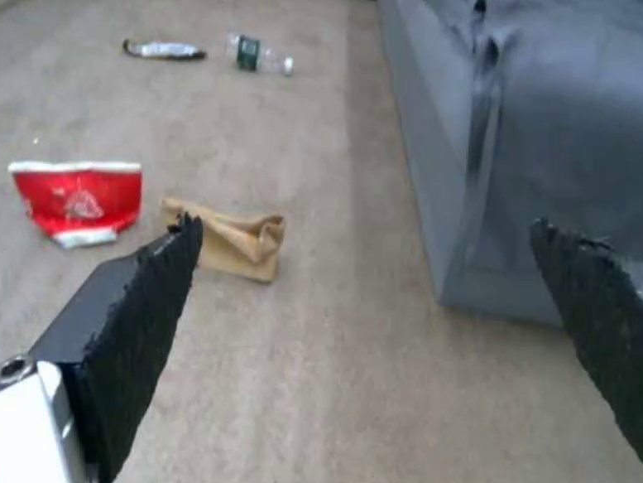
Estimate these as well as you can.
What's the range from the camera to the brown bag at pixel (232, 245)? (in centimeters) No need to be exact. Number only.
=> 60
Is the red cup at pixel (77, 198) more than 45 cm from where the picture was taken? Return a boolean.
=> true
Is the spot at (226, 242) or the spot at (90, 102) the nearer one?
=> spot at (226, 242)
Relative to the camera, is the spot at (587, 166) farther off than the spot at (264, 302)? Return a boolean.
=> false
The spot at (206, 374) — depth? (in centimeters) No need to be exact. Number only.
=> 50
What's the distance from my viewpoint to the spot at (451, 388)? (in centimeters) No need to be exact. Number only.
=> 54
How far does the spot at (500, 390) lie from the point of view of this shot? (in centimeters) No need to be exact. Number only.
=> 55
